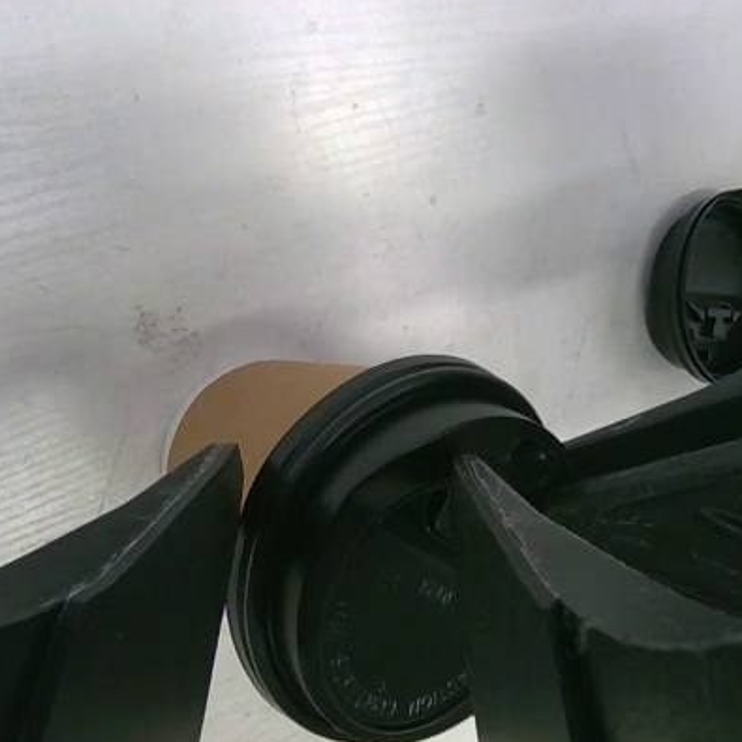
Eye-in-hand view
Only counting the approach direction, the black lid at column 722, row 278 is forward of the fingertip plane by 18.2 centimeters.
To bring the tool in line with the black lid at column 722, row 278, nudge it right.
